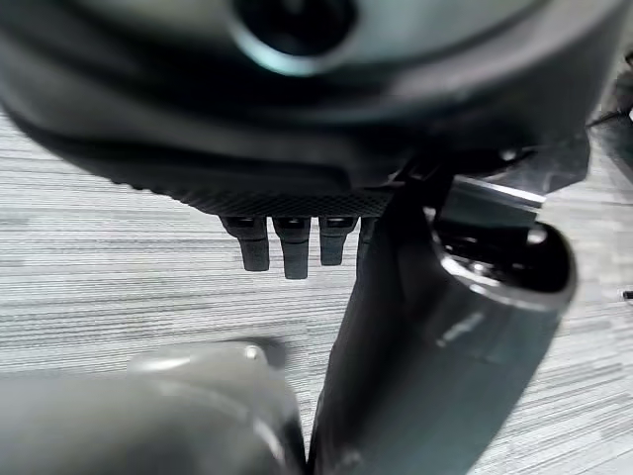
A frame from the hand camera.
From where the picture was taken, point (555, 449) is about 27.4 in away.
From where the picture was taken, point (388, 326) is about 2.5 in away.
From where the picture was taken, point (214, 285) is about 19.4 in away.
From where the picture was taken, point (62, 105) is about 2.1 in away.
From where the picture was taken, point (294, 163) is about 2.5 in away.
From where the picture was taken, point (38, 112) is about 2.2 in away.
